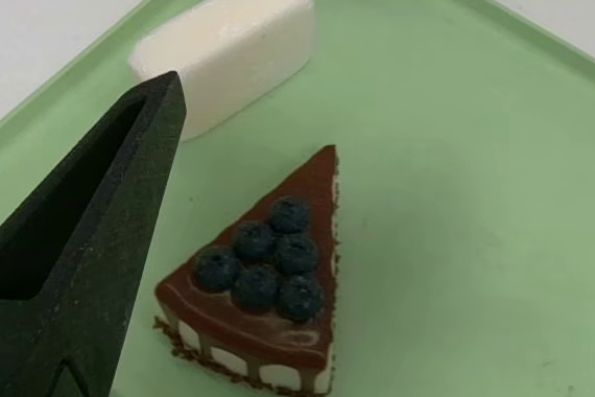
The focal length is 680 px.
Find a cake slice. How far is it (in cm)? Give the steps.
Location: (247, 294)
Opposite edges: (180, 265), (336, 272)
Size in the image = sqrt((336 - 180)^2 + (272 - 265)^2) = 156 px
Physical size ≈ 5.7 cm
Depth = focal length * physical size / size in the image = 680 * 5.7 / 156 = 24.8 cm
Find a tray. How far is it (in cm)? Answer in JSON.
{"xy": [558, 354], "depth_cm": 28.8}
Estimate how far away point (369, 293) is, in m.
0.29
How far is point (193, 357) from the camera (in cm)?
26.5
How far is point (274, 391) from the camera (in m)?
0.27
